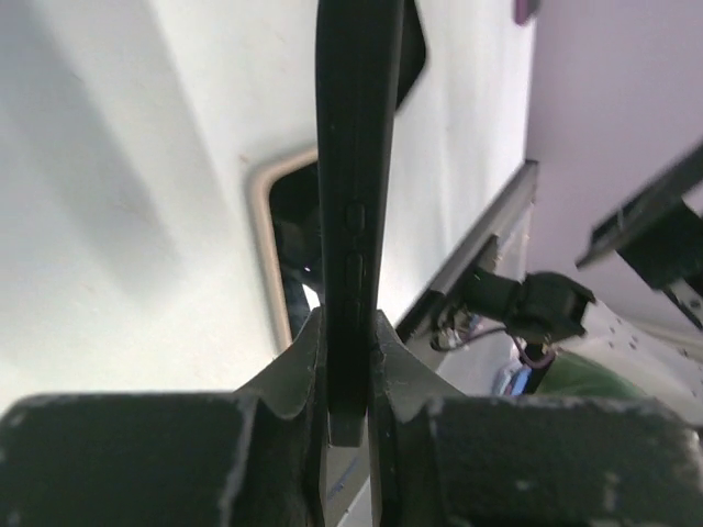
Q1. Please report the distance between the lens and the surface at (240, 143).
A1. approximately 235 mm

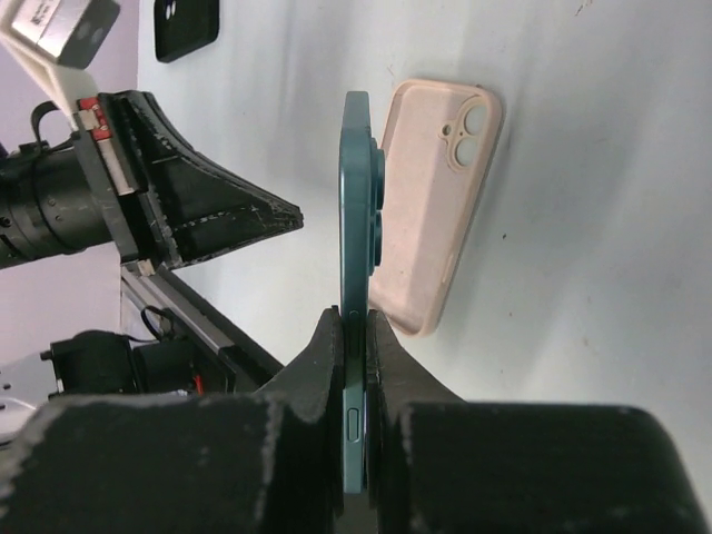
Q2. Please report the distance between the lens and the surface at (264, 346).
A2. approximately 426 mm

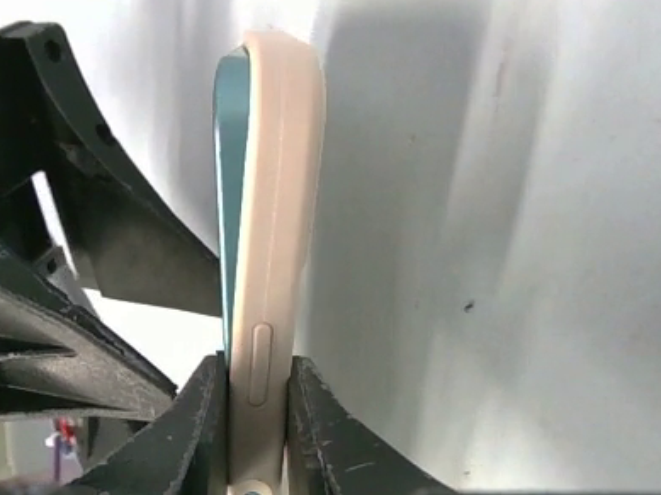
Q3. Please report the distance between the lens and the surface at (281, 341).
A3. approximately 121 mm

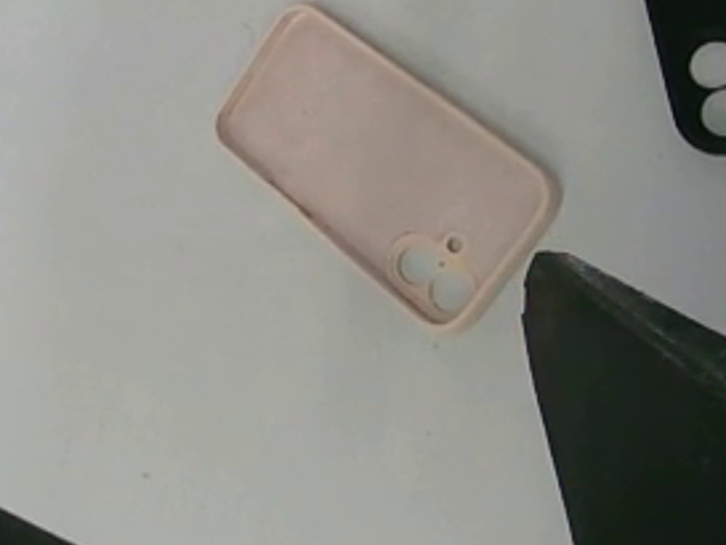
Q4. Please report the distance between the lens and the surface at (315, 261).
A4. approximately 444 mm

